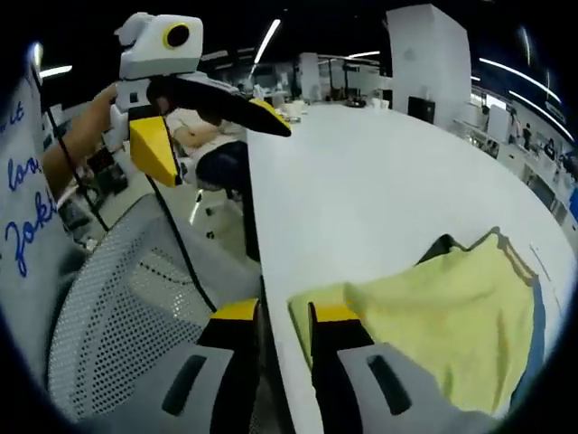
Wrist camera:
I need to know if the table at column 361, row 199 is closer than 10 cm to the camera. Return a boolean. false
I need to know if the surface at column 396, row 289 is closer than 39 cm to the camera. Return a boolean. true
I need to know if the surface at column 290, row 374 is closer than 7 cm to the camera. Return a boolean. false
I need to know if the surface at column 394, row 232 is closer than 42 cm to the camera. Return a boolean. true
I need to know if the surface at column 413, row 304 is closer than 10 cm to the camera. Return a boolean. false
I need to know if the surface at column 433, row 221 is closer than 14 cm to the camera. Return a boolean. false
